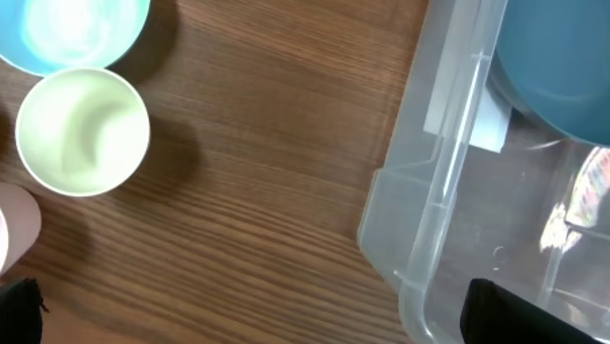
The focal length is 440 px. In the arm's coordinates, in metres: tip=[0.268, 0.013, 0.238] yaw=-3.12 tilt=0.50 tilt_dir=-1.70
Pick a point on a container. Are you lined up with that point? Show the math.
Container: pixel (526, 209)
Spot straight below the gripper: (226, 198)
Gap right in the picture ≈ 0.253 m
Gap up in the picture ≈ -0.008 m
Picture right, in the arm's axes = (cos(yaw), sin(yaw)) = (cos(-3.12), sin(-3.12)) = (-1.000, -0.022)
Picture up, in the arm's axes = (-sin(yaw), cos(yaw)) = (0.022, -1.000)
Move = gap right × picture right + gap up × picture up = 0.253 × (-1.000, -0.022) + (-0.008) × (0.022, -1.000) = (-0.253, 0.002) m
New position = tip + move = (0.268, 0.013) + (-0.253, 0.002) = (0.015, 0.015) m
Length of the move = √((-0.253)² + 0.002²) = 0.253 m
Lined up (within 0.02 m)? 0.253 ≥ 0.02, so no
